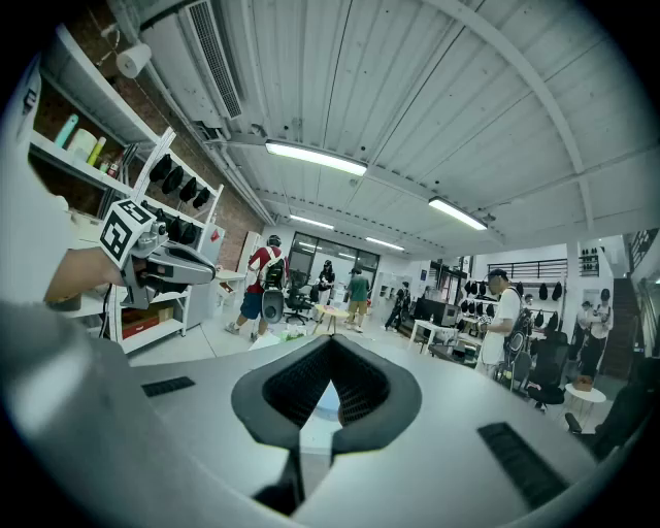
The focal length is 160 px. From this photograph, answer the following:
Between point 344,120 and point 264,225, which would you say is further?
point 264,225

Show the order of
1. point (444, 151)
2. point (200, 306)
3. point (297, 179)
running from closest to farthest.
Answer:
point (444, 151), point (200, 306), point (297, 179)

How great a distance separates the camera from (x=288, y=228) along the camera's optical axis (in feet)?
16.405

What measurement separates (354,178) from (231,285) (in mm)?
3240

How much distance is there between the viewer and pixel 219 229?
79.68 inches

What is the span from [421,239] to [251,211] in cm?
509.2

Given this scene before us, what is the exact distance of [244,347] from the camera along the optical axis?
192.6 centimetres

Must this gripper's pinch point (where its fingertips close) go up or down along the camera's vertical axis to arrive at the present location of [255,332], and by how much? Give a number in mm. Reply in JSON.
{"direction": "down", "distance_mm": 1206}

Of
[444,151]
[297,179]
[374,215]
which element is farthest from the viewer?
[374,215]

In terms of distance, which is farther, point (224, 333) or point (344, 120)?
point (224, 333)

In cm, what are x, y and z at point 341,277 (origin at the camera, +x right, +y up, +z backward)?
(34.7, -59.0, -486.0)

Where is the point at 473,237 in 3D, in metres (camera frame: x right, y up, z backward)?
(3.390, 0.507, -2.940)

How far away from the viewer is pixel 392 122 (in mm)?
1263

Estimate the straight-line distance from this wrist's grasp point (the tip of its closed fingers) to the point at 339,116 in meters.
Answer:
2.042

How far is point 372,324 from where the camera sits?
479.6 cm

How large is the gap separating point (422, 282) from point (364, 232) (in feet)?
8.846

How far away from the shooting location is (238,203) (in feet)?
11.339

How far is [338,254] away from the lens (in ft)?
16.143

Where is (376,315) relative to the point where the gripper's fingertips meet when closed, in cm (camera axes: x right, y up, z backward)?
(167.3, -197.2, -525.6)

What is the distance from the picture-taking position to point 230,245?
11.748 ft

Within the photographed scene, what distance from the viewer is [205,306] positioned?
2099 mm

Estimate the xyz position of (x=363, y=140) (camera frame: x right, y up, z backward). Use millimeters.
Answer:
(402, 1453, -1638)

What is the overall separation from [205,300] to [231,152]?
2640 millimetres

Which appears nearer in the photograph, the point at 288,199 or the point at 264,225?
the point at 288,199

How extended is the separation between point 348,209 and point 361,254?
1.700 meters

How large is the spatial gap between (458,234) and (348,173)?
116.48 inches

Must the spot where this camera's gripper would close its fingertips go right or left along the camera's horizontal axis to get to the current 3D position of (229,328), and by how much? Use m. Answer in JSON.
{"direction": "left", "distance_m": 1.656}
